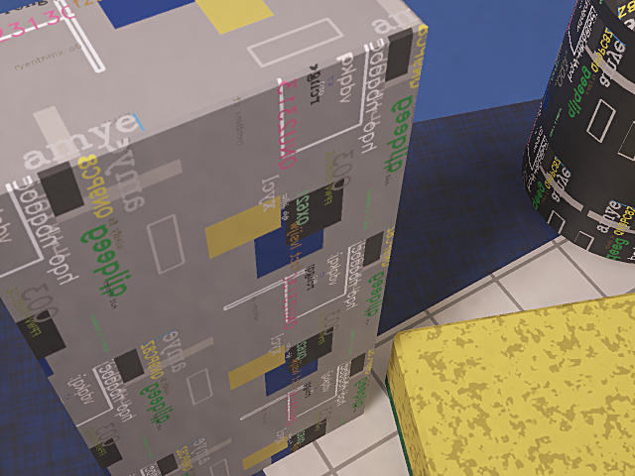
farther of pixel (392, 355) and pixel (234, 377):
pixel (392, 355)
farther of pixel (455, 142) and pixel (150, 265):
pixel (455, 142)
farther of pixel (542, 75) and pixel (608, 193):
pixel (542, 75)
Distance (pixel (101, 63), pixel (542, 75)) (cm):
143
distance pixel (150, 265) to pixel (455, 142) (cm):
24
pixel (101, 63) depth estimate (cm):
14
